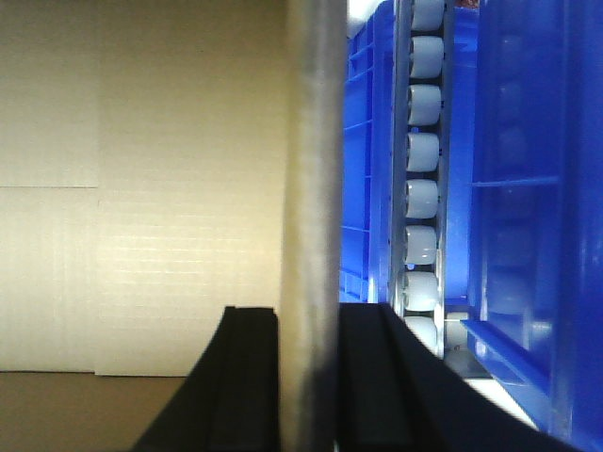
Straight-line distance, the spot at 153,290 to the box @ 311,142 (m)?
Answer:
0.263
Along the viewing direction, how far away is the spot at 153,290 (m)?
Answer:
0.313
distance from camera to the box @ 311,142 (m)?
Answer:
0.078
